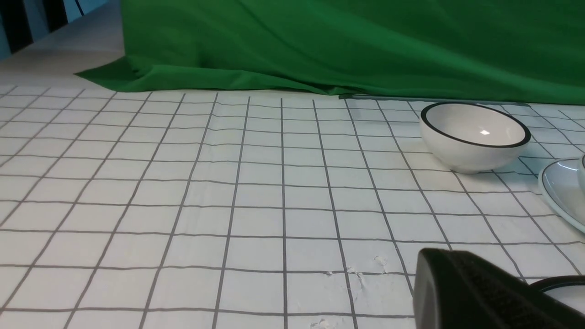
What's the camera's distance to pixel (129, 271)? [cm] Answer: 30.9 centimeters
Pixel (435, 271) and pixel (351, 77): how much farther off is the second one? [cm] Answer: 53.8 centimeters
How far away does pixel (267, 141) sit from the point where this was shot? [cm] Answer: 49.6 centimeters
Quick one: depth of pixel (140, 89)? [cm] Answer: 60.2 centimeters
